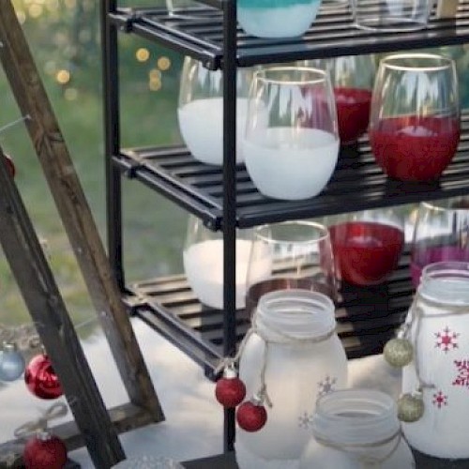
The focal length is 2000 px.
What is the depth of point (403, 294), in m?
2.073
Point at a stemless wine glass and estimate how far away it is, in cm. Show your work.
Position in the image: (291, 132)
Edges: (290, 199), (292, 67)
Span in the image = √((292 − 290)² + (199 − 67)²) = 132 px
True span ≈ 12.4 cm
Depth = focal length × true span ÷ span in the image = 2000 × 12.4 ÷ 132 = 187.9 cm
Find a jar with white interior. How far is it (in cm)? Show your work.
Position in the image: (209, 110)
Edges: (198, 60), (211, 163)
Span in the image = √((211 − 198)² + (163 − 60)²) = 104 px
True span ≈ 10.3 cm
Depth = focal length × true span ÷ span in the image = 2000 × 10.3 ÷ 104 = 198.1 cm
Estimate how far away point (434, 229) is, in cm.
198.0
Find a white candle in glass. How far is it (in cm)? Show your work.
Position in the image: (213, 270)
Edges: (186, 272), (271, 267)
Span in the image = √((271 − 186)² + (272 − 267)²) = 85 px
True span ≈ 8.6 cm
Depth = focal length × true span ÷ span in the image = 2000 × 8.6 ÷ 85 = 202.4 cm
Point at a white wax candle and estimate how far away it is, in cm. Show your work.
Position in the image: (291, 161)
Edges: (246, 163), (336, 159)
Span in the image = √((336 − 246)² + (163 − 159)²) = 90 px
True span ≈ 8.4 cm
Depth = focal length × true span ÷ span in the image = 2000 × 8.4 ÷ 90 = 186.7 cm
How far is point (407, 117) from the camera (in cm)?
193.2
